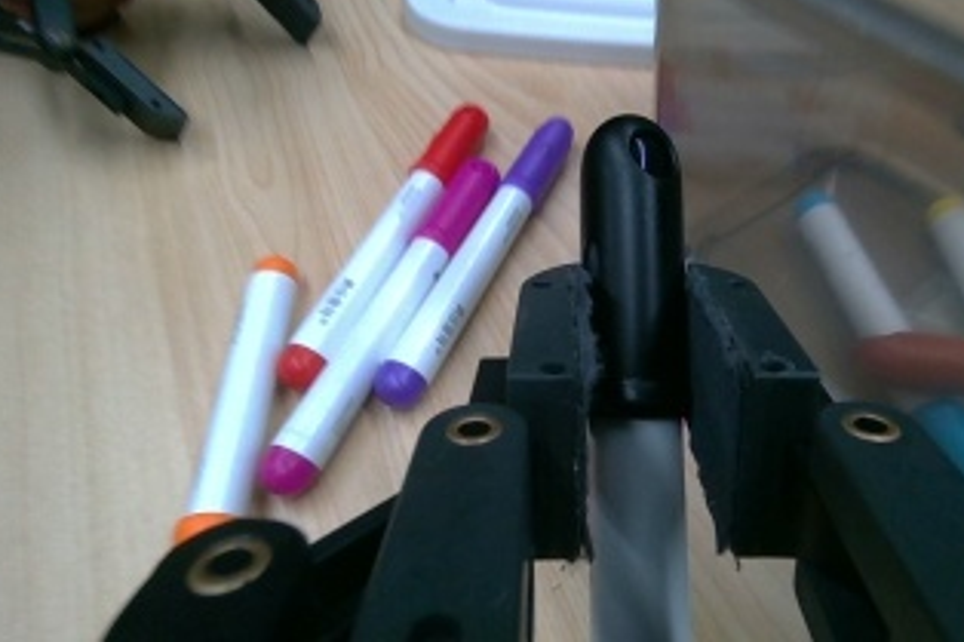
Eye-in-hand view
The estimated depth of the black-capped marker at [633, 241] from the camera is 10.7 centimetres.
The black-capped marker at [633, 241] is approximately 1.6 centimetres in width.
